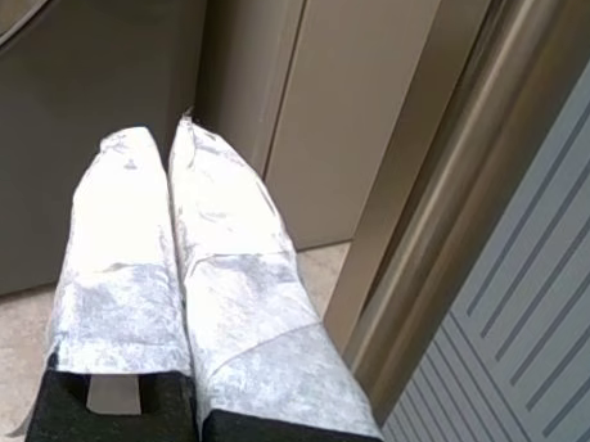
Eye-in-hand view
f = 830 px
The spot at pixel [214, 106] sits 79.1 cm from the camera.
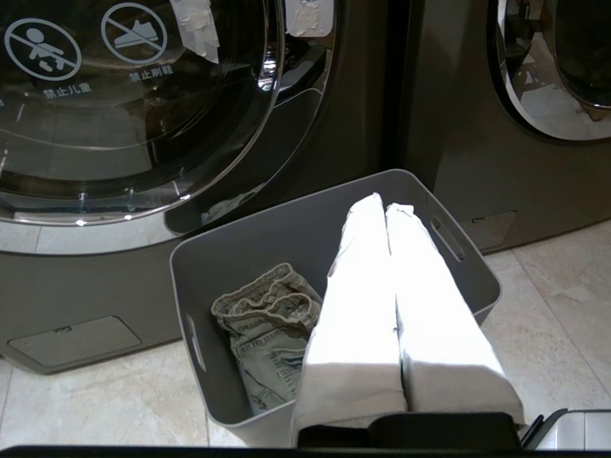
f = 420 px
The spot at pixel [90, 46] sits 38.2 cm from the camera.
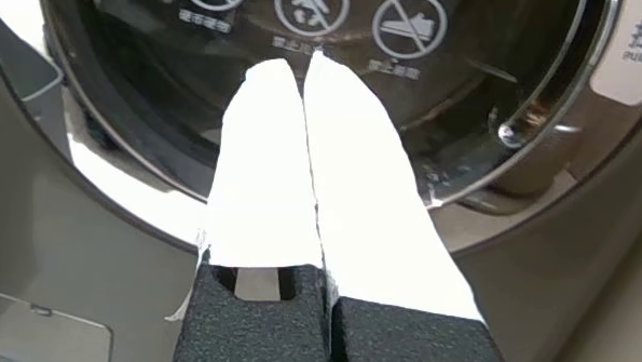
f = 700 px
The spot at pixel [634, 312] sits 70.4 cm from the camera.
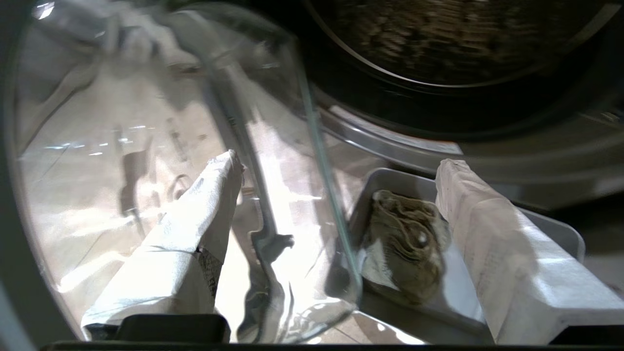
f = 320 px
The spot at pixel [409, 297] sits 74.9 cm from the camera.
